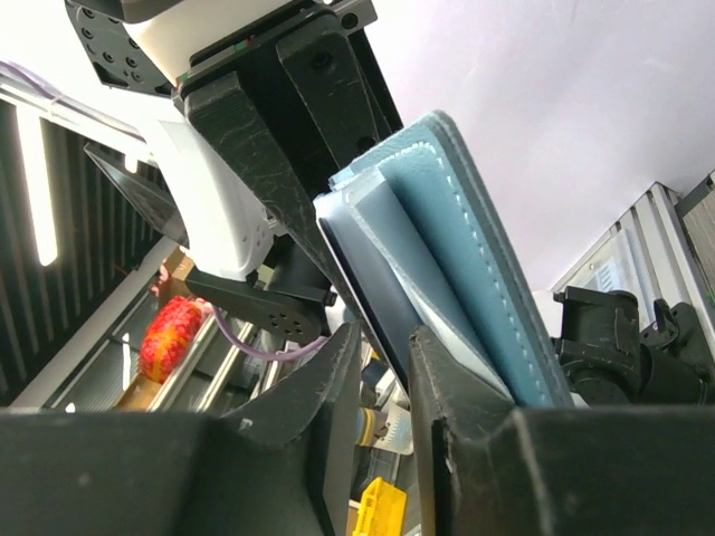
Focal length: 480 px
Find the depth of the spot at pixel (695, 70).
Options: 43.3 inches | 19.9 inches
19.9 inches

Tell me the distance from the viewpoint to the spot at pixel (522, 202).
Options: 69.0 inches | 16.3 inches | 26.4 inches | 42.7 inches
26.4 inches

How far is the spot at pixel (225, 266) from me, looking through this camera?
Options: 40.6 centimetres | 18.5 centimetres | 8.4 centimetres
40.6 centimetres

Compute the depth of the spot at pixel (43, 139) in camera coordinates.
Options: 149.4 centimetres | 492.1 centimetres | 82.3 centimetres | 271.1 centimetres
271.1 centimetres

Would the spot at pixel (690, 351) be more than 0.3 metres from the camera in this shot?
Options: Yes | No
Yes

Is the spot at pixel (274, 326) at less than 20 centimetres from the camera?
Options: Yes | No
No

